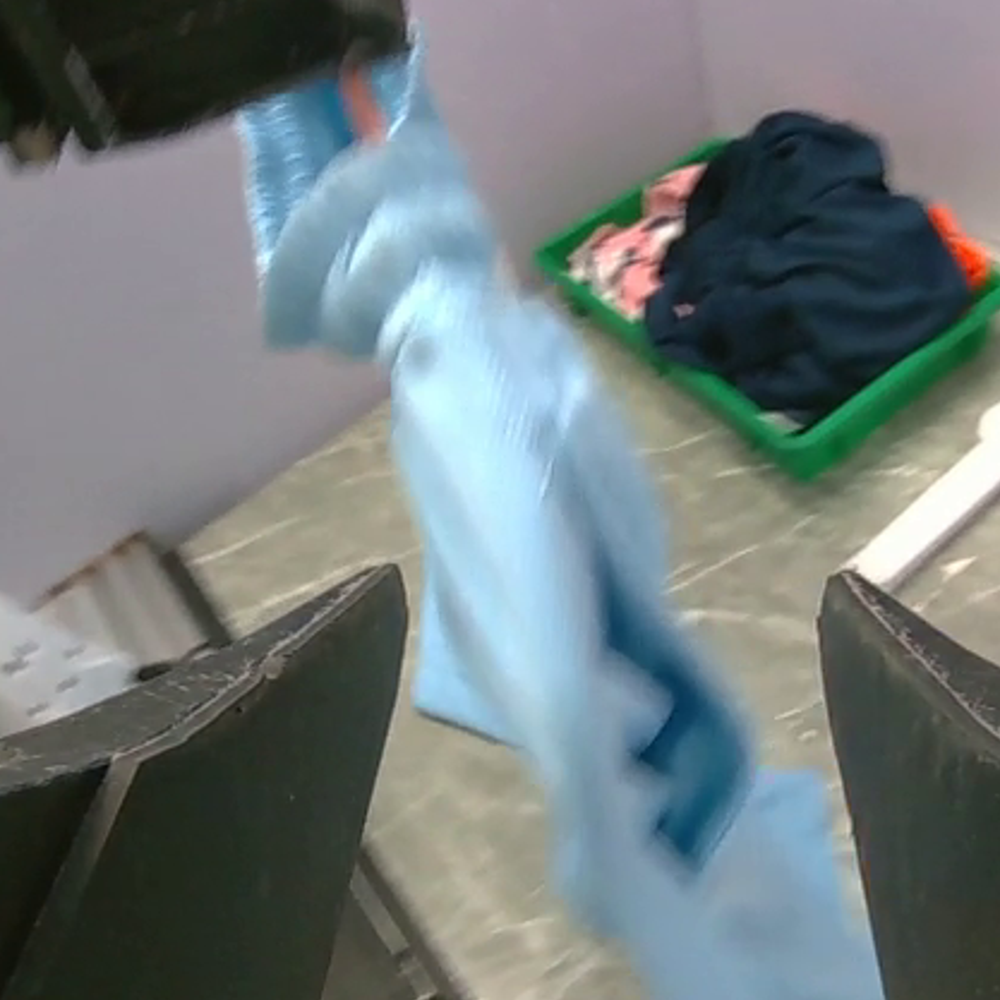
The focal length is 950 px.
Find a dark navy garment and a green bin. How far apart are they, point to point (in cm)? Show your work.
Dark navy garment: pixel (814, 238), depth ≈ 73.1 cm
Green bin: pixel (814, 418), depth ≈ 74.4 cm
Gap in the image plane ≈ 13.9 cm
Depth gap = 74.4 - 73.1 = 1.3 cm
Total distance = √(gap in the image plane² + depth gap²) = √(13.9² + 1.3²) = 14.0 cm
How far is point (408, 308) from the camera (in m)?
0.211
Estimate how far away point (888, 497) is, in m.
0.706
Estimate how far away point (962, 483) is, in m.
0.676
